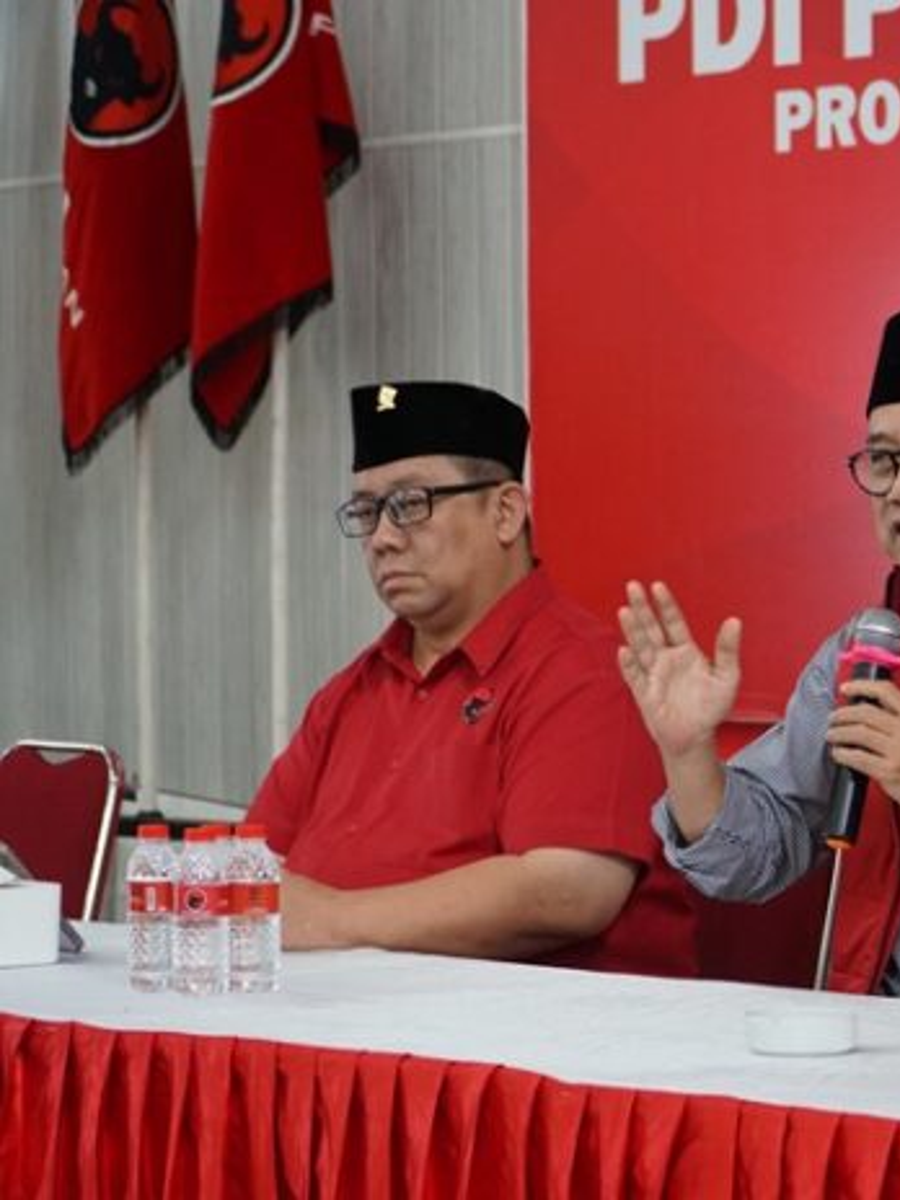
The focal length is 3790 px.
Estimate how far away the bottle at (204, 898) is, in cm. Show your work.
Opposite edges: (200, 825), (199, 994)
Physical size ≈ 16.9 cm
Apparent size = √((200 − 199)² + (994 − 825)²) = 169 px
Distance = focal length × physical size / apparent size = 3790 × 16.9 / 169 = 379.0 cm
